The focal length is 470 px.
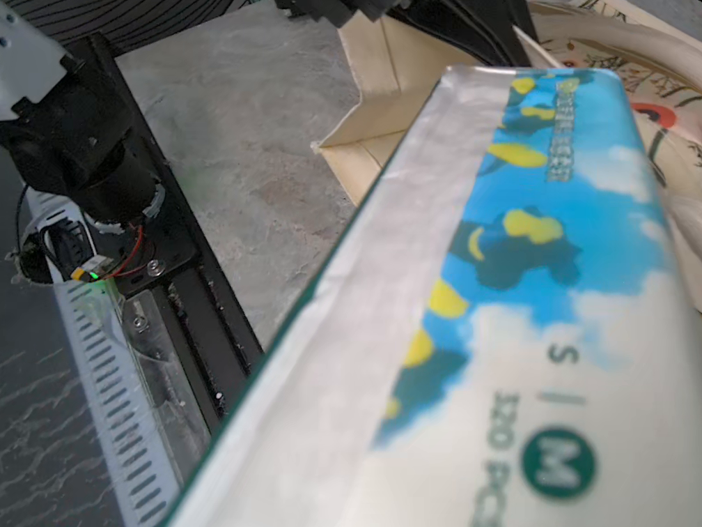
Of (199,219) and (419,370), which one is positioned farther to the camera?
(199,219)

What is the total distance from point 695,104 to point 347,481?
0.276m

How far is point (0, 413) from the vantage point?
0.479 meters

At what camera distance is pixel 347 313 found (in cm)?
9.1

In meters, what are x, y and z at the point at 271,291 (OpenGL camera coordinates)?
(-0.065, -0.023, -0.478)

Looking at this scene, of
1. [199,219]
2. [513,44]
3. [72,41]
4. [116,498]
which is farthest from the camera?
[72,41]

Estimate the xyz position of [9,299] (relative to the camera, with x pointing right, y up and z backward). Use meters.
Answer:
(-0.292, -0.028, -0.534)

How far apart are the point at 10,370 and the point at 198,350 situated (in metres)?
0.152

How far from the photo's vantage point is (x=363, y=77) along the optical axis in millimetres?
283

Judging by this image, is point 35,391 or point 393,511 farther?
point 35,391

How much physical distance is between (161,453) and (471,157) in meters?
0.385

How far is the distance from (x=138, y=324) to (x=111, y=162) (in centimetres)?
13.6

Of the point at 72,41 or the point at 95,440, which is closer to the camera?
the point at 95,440

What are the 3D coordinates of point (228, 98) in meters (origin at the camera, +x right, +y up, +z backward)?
(-0.134, 0.186, -0.619)

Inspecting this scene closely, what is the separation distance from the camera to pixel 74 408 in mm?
466

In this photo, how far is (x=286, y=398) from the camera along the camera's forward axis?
0.081m

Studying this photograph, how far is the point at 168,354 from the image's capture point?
0.469m

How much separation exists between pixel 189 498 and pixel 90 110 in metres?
0.443

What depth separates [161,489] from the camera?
414mm

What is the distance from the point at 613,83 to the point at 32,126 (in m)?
0.431

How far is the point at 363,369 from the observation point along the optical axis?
8.1cm

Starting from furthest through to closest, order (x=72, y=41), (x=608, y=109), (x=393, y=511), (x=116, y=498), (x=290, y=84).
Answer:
(x=72, y=41)
(x=290, y=84)
(x=116, y=498)
(x=608, y=109)
(x=393, y=511)

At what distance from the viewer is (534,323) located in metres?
0.078
